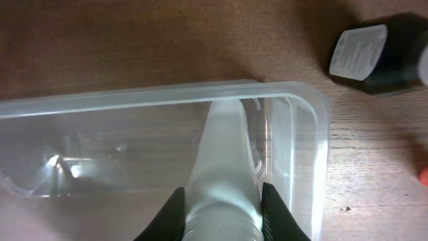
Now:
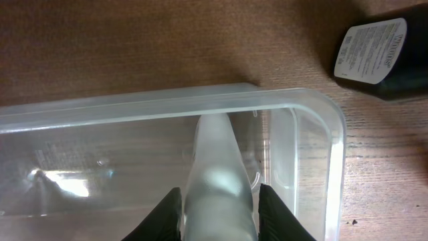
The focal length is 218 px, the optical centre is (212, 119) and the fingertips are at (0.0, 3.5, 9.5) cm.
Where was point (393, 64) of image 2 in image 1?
[375, 64]
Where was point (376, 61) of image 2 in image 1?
[363, 61]
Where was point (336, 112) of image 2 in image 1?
[323, 102]
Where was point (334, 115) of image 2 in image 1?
[321, 105]
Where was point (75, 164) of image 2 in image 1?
[97, 149]
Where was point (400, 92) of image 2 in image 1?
[382, 87]
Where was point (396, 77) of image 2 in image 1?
[378, 75]
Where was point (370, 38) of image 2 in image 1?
[358, 41]
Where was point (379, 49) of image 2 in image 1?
[365, 51]
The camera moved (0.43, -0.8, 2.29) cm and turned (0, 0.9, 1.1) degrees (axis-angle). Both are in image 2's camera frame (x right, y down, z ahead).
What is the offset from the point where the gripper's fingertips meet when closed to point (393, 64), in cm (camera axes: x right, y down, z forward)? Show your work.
Match in image 1: (375, 64)
Lens distortion: small
With the camera's turn undone = (375, 64) rotated by (0, -0.9, -1.1) degrees = (369, 62)
Disparity in x = 369 - 393 = -24 px
Pixels from centre = 369 - 212 = 157 px
Depth = (focal length * move right - pixels from centre * move ahead) / disparity = (218 * 0.43 - 157 * 2.29) / (-24) = (93.74 - 359.53) / (-24) = -265.79 / (-24) = 11.1 cm
Right of the camera ~ 9.4 cm
Down from the camera ~ -2.8 cm
From the fingertips = (right, down, depth) - fingertips = (9.4, -2.8, 11.1) - (0.0, 3.5, 9.5) = (9.4, -6.3, 1.6) cm
Is that point where the fingertips would close? no
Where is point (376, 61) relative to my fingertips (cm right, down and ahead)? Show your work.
Match in image 1: (363, 61)
Lens distortion: small
With the camera's turn undone = (363, 61) rotated by (0, -0.9, -1.1) degrees = (357, 59)
Disparity in x = 357 - 376 = -19 px
Pixels from centre = 357 - 212 = 145 px
Depth = (focal length * move right - pixels from centre * move ahead) / disparity = (218 * 0.43 - 145 * 2.29) / (-19) = (93.74 - 332.05) / (-19) = -238.31 / (-19) = 12.5 cm
Right of the camera ~ 9.6 cm
Down from the camera ~ -3.4 cm
From the fingertips = (right, down, depth) - fingertips = (9.6, -3.4, 12.5) - (0.0, 3.5, 9.5) = (9.6, -6.9, 3.0) cm
Is that point where the fingertips would close? no
